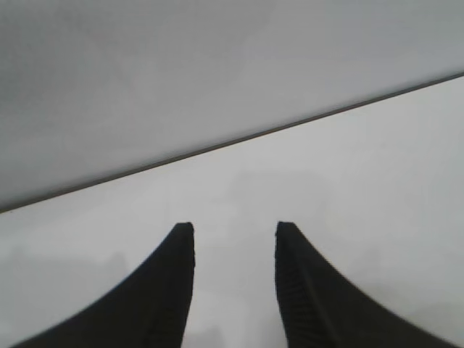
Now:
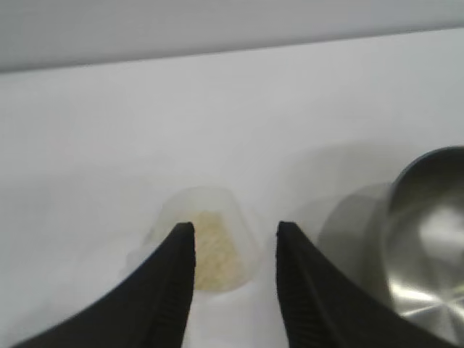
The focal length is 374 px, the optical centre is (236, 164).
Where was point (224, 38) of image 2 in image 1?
[155, 152]
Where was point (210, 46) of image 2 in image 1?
[137, 163]
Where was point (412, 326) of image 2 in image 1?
on the gripper
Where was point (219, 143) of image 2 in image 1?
hidden
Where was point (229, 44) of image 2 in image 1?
[163, 155]
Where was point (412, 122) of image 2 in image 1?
[392, 234]
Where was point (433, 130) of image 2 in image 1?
[417, 244]
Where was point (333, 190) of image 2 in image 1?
out of view
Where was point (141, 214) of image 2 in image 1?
out of view
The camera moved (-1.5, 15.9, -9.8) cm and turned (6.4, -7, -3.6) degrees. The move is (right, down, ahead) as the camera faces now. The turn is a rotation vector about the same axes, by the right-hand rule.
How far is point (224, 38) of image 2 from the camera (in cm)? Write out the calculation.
In image 1: (155, 152)
Lens distortion: small
With the camera's turn undone = (155, 152) rotated by (-6.4, 7, 3.6) degrees = (201, 190)
Disparity in y = 190 - 38 = 152 px
Pixels from centre = 190 - 164 = 26 px
Depth = (focal length * move down - pixels from centre * move ahead) / disparity = (374 * 15.9 - 26 * (-9.8)) / 152 = (5946.6 - (-254.8)) / 152 = 6201.4 / 152 = 40.8 cm
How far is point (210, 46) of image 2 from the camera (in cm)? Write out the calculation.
In image 1: (137, 163)
Lens distortion: small
With the camera's turn undone = (137, 163) rotated by (-6.4, 7, 3.6) degrees = (183, 200)
Disparity in y = 200 - 46 = 154 px
Pixels from centre = 200 - 164 = 36 px
Depth = (focal length * move down - pixels from centre * move ahead) / disparity = (374 * 15.9 - 36 * (-9.8)) / 154 = (5946.6 - (-352.8)) / 154 = 6299.4 / 154 = 40.9 cm
